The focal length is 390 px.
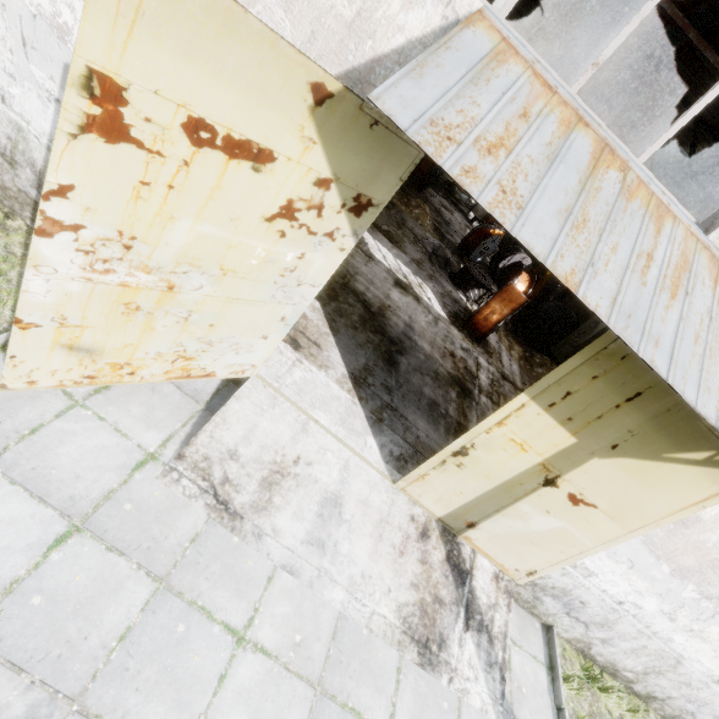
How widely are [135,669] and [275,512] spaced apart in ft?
6.45

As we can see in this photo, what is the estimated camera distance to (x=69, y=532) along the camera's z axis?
380 centimetres

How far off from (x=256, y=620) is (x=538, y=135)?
17.7 ft

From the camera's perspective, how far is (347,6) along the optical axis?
358 centimetres

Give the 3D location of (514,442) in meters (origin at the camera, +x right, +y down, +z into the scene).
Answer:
(2.12, 1.13, 5.29)

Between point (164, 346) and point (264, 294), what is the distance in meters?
1.24

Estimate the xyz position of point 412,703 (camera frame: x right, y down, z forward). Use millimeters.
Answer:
(643, 4123, 4697)

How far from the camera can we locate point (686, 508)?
506 cm

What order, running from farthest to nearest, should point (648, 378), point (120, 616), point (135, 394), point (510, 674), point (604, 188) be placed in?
point (510, 674) > point (135, 394) > point (648, 378) > point (120, 616) > point (604, 188)

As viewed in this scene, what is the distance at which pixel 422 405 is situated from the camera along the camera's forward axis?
331 inches

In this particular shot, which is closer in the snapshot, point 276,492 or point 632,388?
point 632,388

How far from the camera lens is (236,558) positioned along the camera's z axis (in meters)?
4.55

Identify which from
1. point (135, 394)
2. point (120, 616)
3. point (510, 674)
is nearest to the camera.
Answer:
point (120, 616)

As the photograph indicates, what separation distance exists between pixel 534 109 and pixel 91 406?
5453mm

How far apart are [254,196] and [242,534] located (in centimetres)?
380

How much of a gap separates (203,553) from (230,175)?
152 inches

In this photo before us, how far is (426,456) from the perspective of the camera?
7.31 meters

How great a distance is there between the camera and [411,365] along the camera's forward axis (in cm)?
927

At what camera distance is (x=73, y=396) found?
181 inches

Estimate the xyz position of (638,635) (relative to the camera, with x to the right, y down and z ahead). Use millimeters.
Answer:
(4675, 4608, 6434)

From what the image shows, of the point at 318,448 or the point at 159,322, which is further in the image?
the point at 318,448

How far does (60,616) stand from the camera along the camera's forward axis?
3.41 m

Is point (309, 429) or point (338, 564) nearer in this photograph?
point (338, 564)
